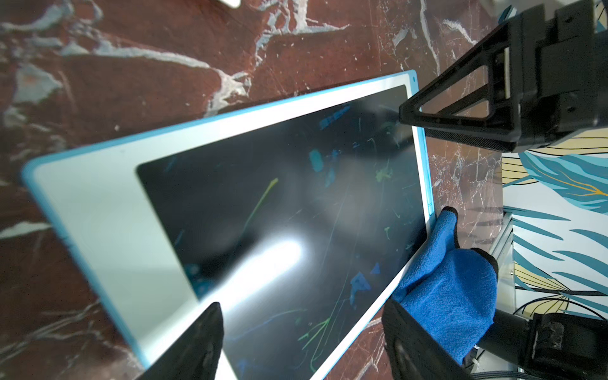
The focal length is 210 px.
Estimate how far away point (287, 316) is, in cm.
14.5
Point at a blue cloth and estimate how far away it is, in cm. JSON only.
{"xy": [446, 288], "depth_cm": 22.7}
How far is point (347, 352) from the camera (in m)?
0.186
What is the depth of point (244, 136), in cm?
12.3
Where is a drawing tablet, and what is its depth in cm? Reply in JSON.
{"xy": [267, 209], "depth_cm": 13.3}
